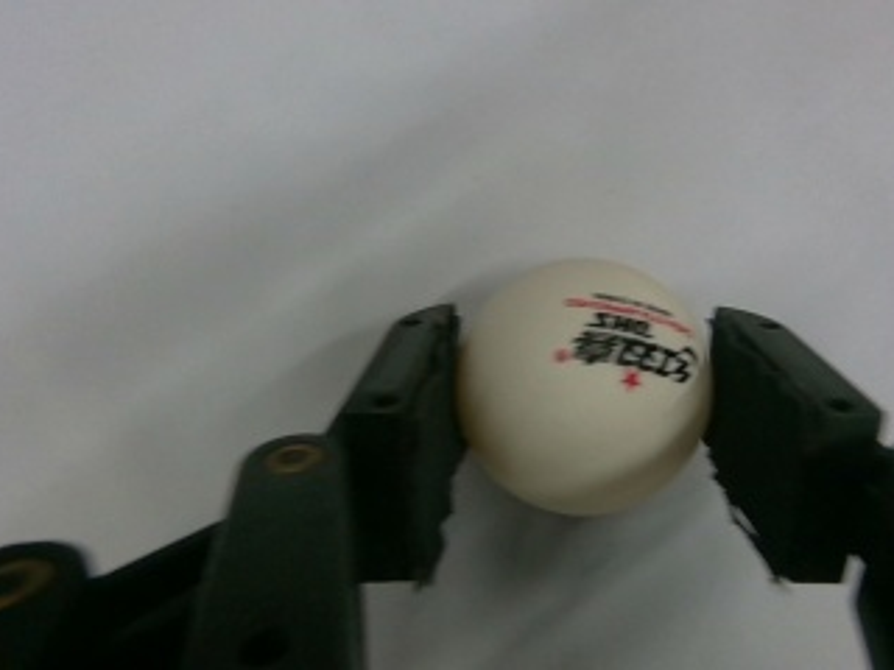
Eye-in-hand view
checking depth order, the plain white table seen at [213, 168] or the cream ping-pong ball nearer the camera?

the cream ping-pong ball

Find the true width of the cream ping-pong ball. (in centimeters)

approx. 3.4 centimetres

